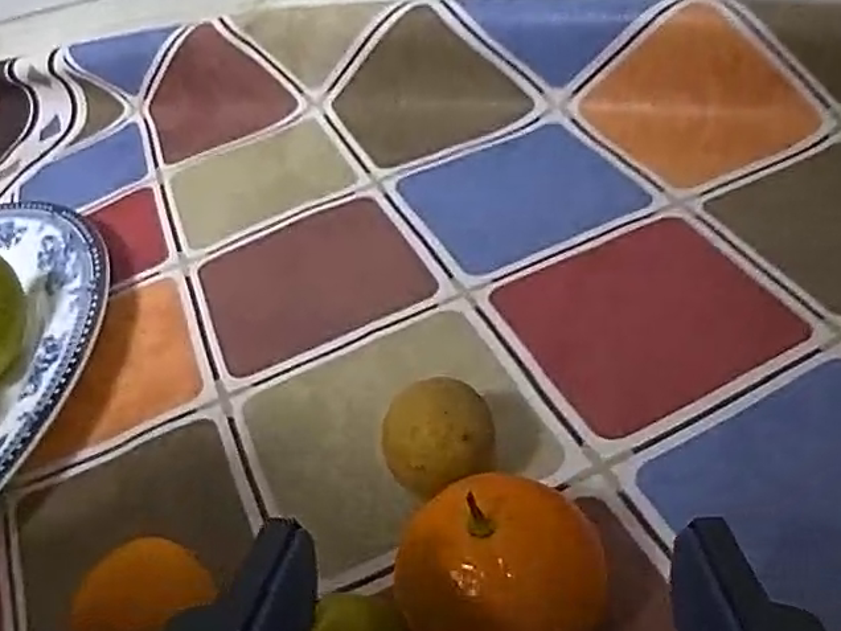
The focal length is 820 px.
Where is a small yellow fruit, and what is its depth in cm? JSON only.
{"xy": [438, 434], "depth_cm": 17.8}
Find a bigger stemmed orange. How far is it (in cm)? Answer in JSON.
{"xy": [499, 574], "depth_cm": 13.9}
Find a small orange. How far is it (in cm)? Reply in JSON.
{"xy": [140, 595], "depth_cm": 15.2}
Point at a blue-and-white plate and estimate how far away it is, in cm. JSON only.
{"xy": [69, 306], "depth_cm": 25.5}
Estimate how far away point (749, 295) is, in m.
0.225
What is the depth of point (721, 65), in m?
0.280
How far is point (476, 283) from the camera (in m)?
0.246
